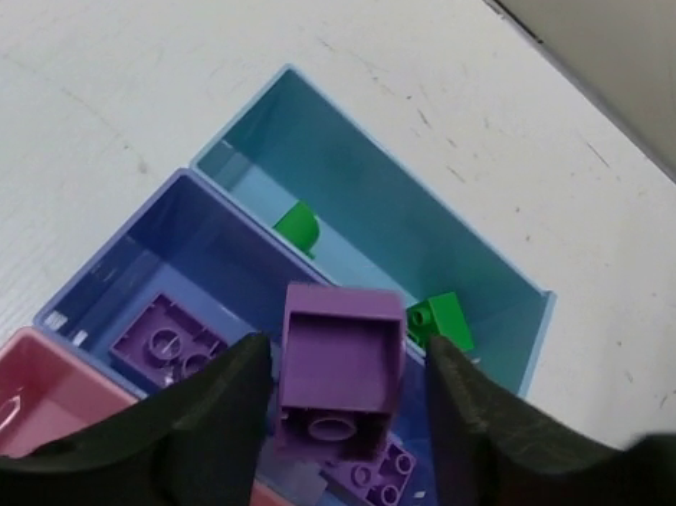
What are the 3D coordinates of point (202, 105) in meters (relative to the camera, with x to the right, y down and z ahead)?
(-0.072, -0.078, 0.307)

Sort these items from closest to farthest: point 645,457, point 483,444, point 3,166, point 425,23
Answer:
1. point 645,457
2. point 483,444
3. point 3,166
4. point 425,23

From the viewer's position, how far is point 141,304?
0.25 m

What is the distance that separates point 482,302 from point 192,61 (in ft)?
0.67

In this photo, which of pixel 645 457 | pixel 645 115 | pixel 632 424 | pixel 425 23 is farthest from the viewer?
pixel 645 115

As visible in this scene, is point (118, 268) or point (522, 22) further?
point (522, 22)

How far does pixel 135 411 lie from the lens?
9.3 cm

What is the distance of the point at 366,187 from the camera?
0.912 ft

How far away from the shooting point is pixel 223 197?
20.8cm

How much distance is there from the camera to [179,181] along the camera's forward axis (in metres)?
0.20

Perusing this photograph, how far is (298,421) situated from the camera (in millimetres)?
153

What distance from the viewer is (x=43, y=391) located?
211 millimetres

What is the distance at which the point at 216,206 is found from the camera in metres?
0.21

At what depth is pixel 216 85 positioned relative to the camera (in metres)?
0.32

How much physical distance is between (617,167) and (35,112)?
0.44 meters

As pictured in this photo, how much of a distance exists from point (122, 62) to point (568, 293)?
0.32 m

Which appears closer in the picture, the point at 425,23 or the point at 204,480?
the point at 204,480

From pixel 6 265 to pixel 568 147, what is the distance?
407mm

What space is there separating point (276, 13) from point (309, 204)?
0.14m

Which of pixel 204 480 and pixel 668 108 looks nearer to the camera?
pixel 204 480

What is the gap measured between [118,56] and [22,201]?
9.4 centimetres

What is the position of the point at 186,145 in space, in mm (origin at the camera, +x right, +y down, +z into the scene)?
(-77, -54, 293)

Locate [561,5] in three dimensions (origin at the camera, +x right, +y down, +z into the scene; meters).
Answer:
(0.218, -0.242, 0.550)
